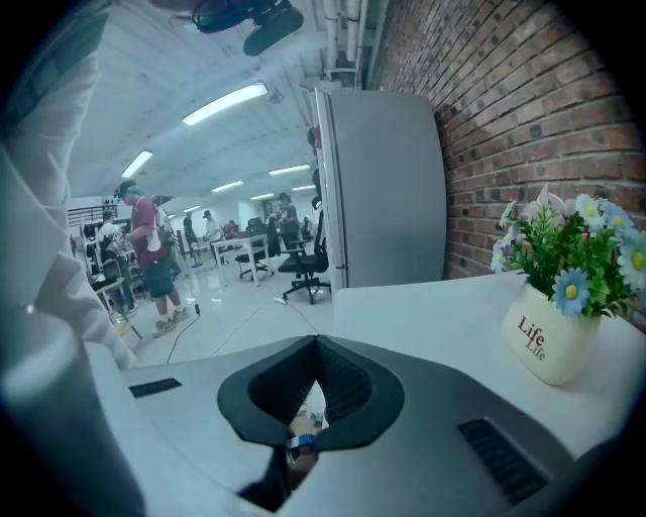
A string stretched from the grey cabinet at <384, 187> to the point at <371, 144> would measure 19.1 cm.
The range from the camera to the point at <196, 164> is 265.0 cm.
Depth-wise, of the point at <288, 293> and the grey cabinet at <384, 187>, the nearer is the grey cabinet at <384, 187>.
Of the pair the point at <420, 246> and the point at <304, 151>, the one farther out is the point at <304, 151>.
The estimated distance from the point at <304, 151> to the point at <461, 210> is 344.1 cm.
